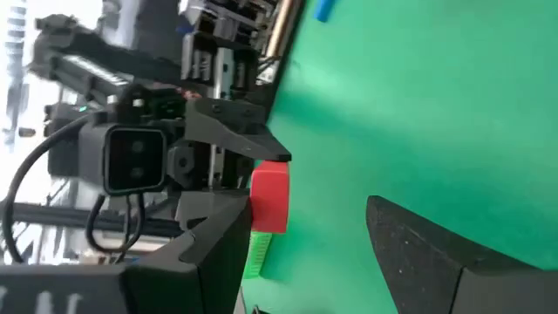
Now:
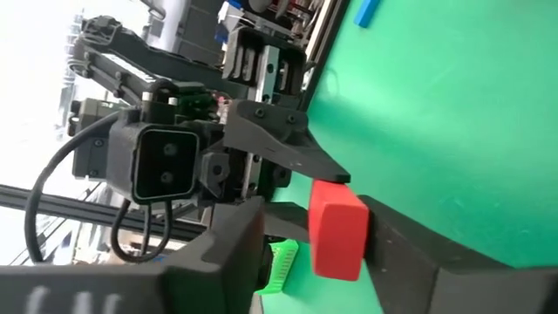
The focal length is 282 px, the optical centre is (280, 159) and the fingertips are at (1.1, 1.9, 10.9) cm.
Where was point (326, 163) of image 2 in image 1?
[271, 146]
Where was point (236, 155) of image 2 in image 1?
[201, 149]
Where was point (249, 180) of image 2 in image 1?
[214, 171]
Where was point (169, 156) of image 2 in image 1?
[137, 152]
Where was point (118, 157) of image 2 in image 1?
[88, 155]
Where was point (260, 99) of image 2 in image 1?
[218, 96]
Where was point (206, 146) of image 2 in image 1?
[171, 141]
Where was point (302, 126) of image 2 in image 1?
[257, 118]
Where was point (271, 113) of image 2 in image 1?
[227, 108]
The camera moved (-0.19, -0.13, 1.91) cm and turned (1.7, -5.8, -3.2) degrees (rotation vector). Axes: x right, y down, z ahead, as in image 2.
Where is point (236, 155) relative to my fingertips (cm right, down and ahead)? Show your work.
Match in image 1: (201, 149)
Lens distortion: small
With the camera's turn undone = (201, 149) rotated by (-1.7, 5.8, 3.2) degrees = (232, 154)
Parallax in x = 232 − 236 = -4 px, too small to triangulate
Depth by eye ≈ 19.9 cm
Right of the camera = (x − centre x) × depth ÷ focal length = (236 − 280) × 19.9 ÷ 282 = -3.1 cm
Down from the camera = (y − centre y) × depth ÷ focal length = (155 − 159) × 19.9 ÷ 282 = -0.3 cm
From the fingertips = (right, down, depth) − fingertips = (-3.1, -0.3, 19.9) − (1.1, 1.9, 10.9) = (-4.2, -2.2, 9.0) cm
Between the fingers? no
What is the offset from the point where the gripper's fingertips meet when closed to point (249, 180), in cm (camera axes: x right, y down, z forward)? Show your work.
Match in image 1: (214, 171)
Lens distortion: small
With the camera's turn undone = (214, 171) rotated by (-1.7, 5.8, 3.2) degrees = (243, 176)
Parallax in x = 243 − 249 = -6 px, too small to triangulate
Depth by eye ≈ 20.0 cm
Right of the camera = (x − centre x) × depth ÷ focal length = (249 − 280) × 20.0 ÷ 282 = -2.2 cm
Down from the camera = (y − centre y) × depth ÷ focal length = (180 − 159) × 20.0 ÷ 282 = 1.5 cm
From the fingertips = (right, down, depth) − fingertips = (-2.2, 1.5, 20.0) − (1.1, 1.9, 10.9) = (-3.3, -0.4, 9.1) cm
Between the fingers? no
